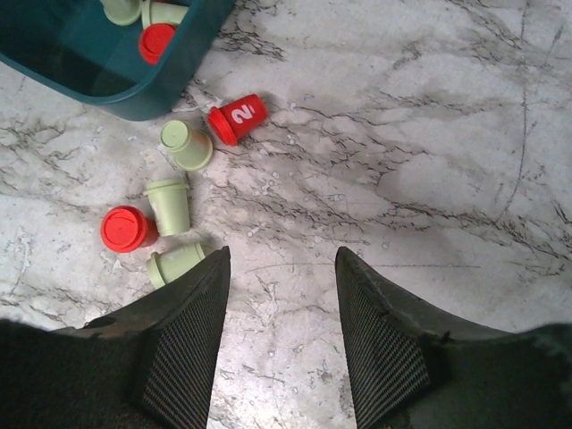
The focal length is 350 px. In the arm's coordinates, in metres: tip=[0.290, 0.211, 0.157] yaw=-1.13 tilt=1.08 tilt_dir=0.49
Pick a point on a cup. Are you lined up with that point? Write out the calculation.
Cup: at (165, 194)
Spot straight below the gripper: (298, 273)
Error right in the picture ≈ -0.101 m
Error up in the picture ≈ 0.060 m
Picture right, in the arm's axes = (cos(yaw), sin(yaw)) = (cos(-1.13), sin(-1.13)) = (0.427, -0.904)
Picture up, in the arm's axes = (-sin(yaw), cos(yaw)) = (0.904, 0.427)
Move = error right · picture right + error up · picture up = -0.101 · (0.427, -0.904) + 0.060 · (0.904, 0.427) = (0.011, 0.117) m
New position = tip + move = (0.290, 0.211) + (0.011, 0.117) = (0.301, 0.328) m
Length of the move = √(0.011² + 0.117²) = 0.118 m
Lined up (within 0.02 m)? 0.118 ≥ 0.02, so no
